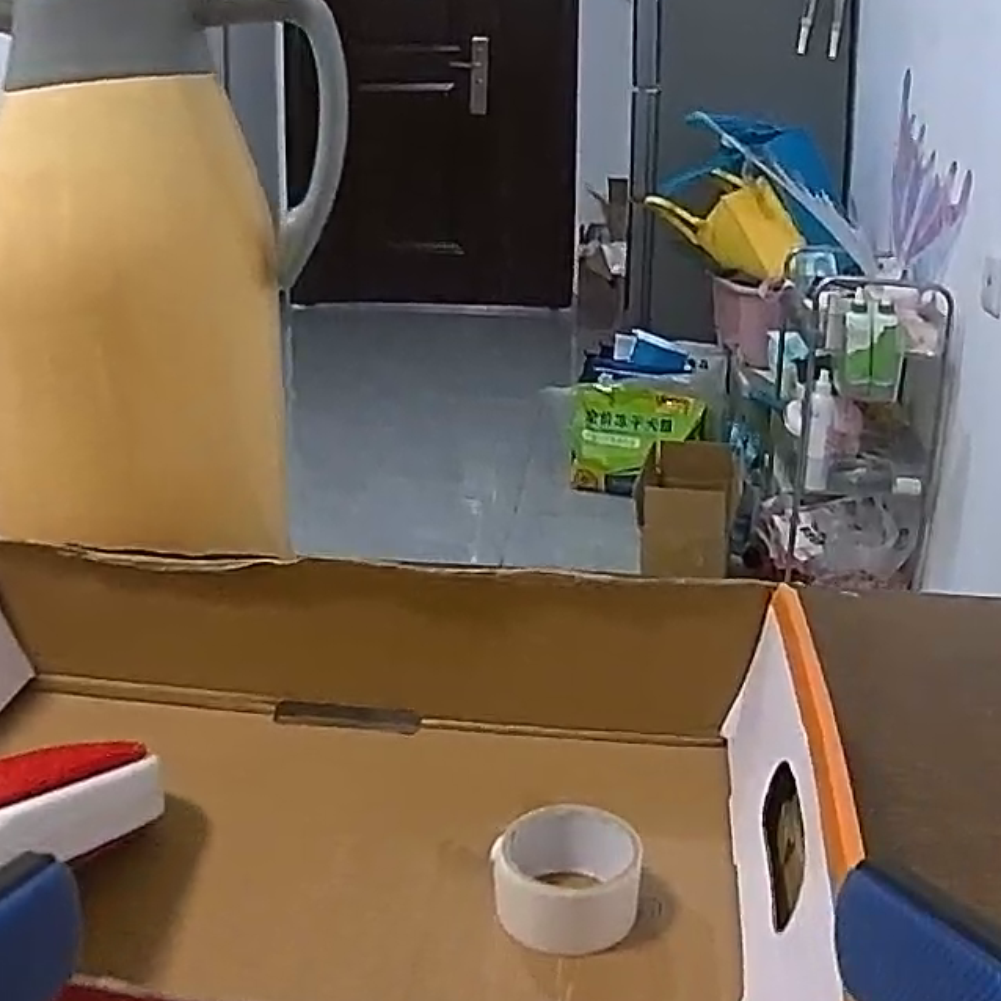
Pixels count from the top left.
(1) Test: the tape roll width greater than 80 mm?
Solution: No.
